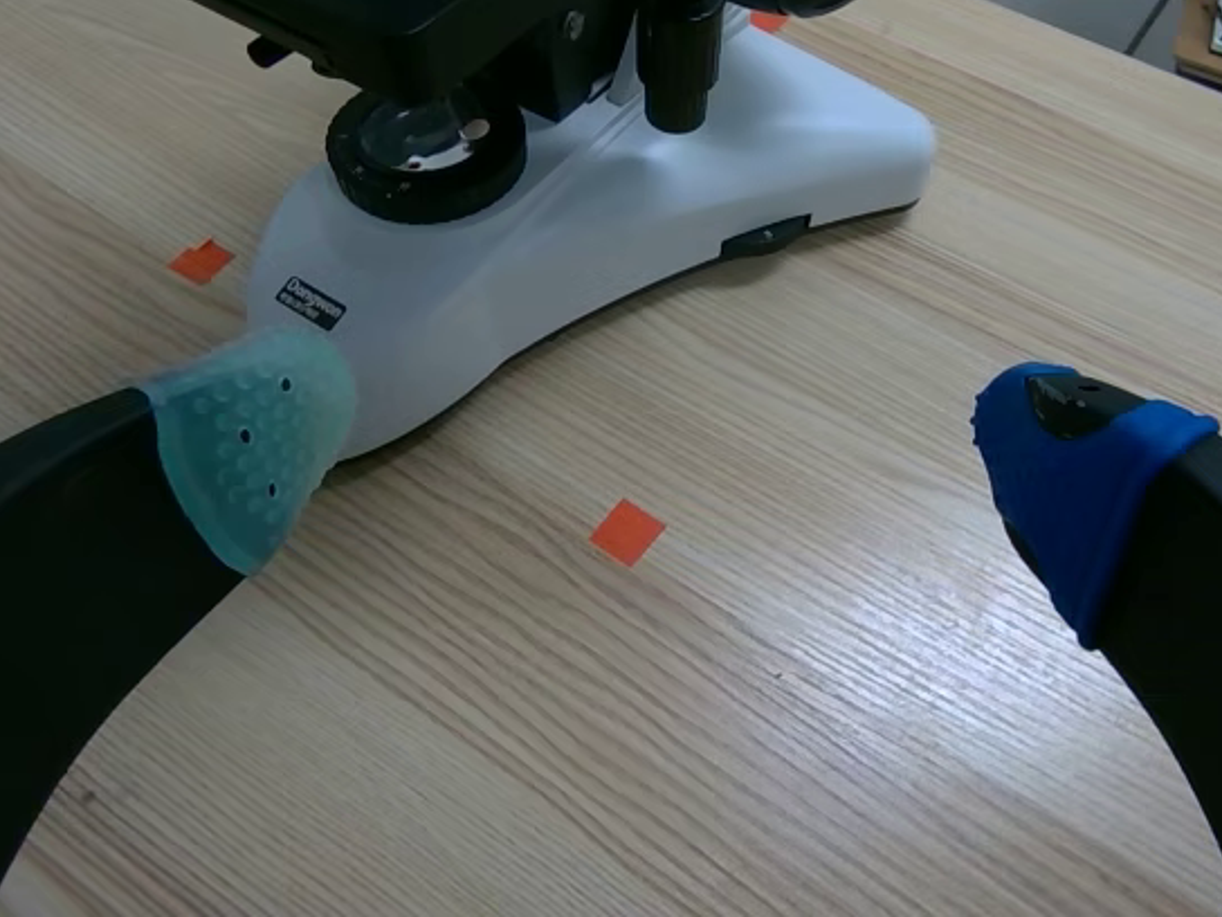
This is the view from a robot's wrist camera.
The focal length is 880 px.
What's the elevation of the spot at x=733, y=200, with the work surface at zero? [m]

0.040 metres

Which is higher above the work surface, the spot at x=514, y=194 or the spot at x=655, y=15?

the spot at x=655, y=15

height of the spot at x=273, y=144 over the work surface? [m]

0.000 metres

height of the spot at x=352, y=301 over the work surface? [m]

0.059 metres

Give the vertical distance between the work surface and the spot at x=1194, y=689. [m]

0.203 metres

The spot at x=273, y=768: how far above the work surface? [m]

0.000 metres

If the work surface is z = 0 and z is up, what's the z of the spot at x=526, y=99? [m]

0.078 metres

